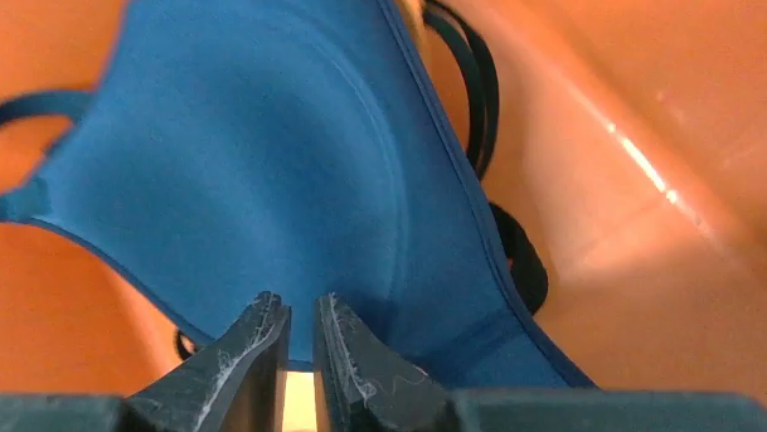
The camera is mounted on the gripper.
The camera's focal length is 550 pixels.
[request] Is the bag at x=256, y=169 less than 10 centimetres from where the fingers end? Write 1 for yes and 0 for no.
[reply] 1
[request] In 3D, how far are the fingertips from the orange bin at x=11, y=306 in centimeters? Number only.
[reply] 15.0
